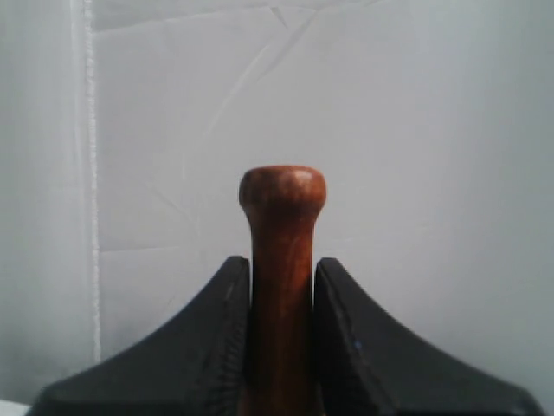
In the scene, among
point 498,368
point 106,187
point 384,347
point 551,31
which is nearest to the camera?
point 384,347

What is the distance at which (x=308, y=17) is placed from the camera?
0.408 m

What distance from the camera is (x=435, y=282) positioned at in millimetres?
420

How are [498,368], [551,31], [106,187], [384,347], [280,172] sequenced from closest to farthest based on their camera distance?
[384,347]
[280,172]
[551,31]
[498,368]
[106,187]

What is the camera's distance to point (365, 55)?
0.403m

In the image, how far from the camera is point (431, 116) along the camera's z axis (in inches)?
15.67

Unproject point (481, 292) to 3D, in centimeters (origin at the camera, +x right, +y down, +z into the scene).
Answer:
(19.6, 9.7, 41.1)

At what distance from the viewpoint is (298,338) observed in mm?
108

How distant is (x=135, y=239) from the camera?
19.17 inches

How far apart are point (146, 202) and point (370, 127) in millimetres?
255

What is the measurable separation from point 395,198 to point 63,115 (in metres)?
0.363

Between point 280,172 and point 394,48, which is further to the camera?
point 394,48

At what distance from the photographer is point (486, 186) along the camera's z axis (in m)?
0.397

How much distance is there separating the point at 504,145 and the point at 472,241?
0.305 feet

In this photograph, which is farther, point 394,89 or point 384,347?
point 394,89

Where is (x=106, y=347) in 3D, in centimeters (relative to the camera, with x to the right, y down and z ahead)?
(-20.5, 18.8, 51.9)

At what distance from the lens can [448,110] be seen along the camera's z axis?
0.394 meters

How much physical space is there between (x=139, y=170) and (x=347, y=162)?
8.89 inches

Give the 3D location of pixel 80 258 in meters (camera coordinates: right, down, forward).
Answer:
(-0.229, 0.079, 0.501)

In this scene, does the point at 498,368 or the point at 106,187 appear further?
the point at 106,187

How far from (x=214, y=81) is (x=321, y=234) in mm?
191

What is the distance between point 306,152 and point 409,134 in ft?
0.324

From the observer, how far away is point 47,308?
1.713 ft
